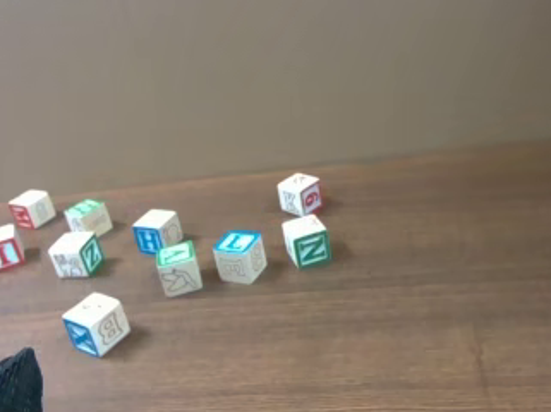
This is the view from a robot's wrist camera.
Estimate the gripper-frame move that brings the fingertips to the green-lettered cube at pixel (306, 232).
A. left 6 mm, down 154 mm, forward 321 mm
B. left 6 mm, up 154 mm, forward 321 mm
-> A. left 6 mm, down 154 mm, forward 321 mm
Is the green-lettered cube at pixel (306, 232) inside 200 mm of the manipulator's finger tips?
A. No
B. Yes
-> A. No
